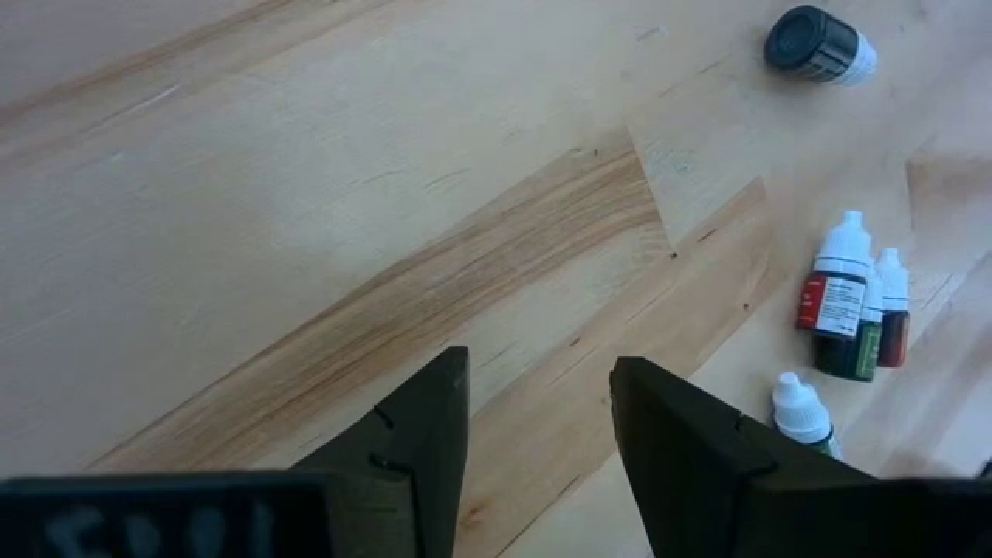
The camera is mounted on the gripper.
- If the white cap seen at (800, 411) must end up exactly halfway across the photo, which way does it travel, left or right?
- Left
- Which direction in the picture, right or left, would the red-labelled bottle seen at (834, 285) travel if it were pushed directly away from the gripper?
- Right
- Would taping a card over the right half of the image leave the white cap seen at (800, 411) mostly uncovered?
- No
